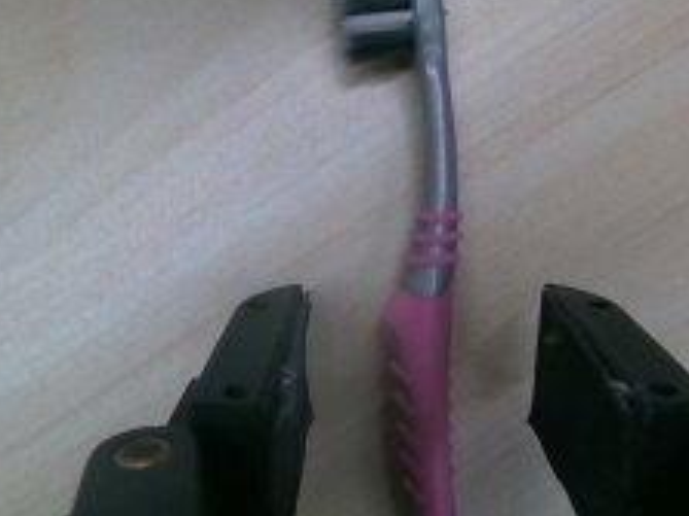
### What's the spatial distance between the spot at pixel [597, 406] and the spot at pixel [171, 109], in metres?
0.083 metres

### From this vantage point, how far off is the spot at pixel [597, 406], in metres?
0.075 metres

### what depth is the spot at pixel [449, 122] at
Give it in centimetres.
11.4 centimetres

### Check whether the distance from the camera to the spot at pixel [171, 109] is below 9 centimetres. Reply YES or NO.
NO

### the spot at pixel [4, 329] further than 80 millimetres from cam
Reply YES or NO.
YES

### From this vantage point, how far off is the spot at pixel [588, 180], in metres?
0.121 metres

